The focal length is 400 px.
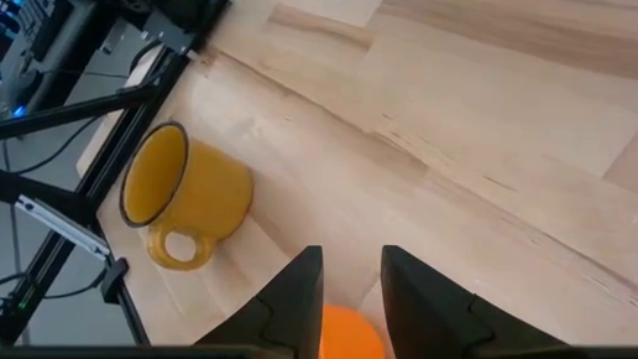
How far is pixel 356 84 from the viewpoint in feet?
1.334

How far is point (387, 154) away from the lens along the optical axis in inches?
13.96

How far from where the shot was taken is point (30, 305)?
0.674 m

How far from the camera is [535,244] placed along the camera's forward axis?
0.258 meters

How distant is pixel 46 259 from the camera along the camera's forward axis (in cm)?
68.5

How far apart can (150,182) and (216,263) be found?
11.2 centimetres

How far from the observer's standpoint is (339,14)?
0.462 metres

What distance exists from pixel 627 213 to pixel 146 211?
0.404 meters

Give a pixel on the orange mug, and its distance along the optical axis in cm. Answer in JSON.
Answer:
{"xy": [346, 353], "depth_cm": 24.4}

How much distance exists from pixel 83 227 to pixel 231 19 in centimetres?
40.5

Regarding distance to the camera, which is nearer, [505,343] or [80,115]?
[505,343]

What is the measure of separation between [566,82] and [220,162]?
308mm

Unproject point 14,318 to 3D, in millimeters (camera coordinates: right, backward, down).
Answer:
(-520, -672, 237)

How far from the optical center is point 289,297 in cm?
7.4

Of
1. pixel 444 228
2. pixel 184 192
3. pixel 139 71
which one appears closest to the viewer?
pixel 444 228

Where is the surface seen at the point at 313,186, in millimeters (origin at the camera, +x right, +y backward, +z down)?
(-6, -395, 7)

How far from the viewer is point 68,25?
958 millimetres

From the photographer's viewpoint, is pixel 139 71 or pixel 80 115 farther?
pixel 139 71
